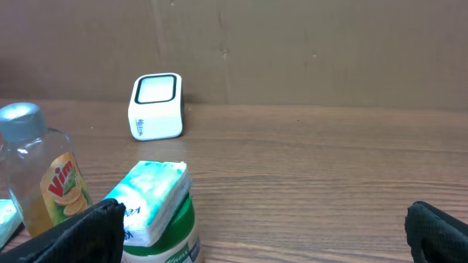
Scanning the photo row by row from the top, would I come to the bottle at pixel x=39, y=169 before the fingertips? yes
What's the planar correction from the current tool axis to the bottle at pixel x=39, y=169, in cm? left by 20.9 cm / down by 8.0 cm
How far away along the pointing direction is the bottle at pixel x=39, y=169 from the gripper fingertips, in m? 0.133 m
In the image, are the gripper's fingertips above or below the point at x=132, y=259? above
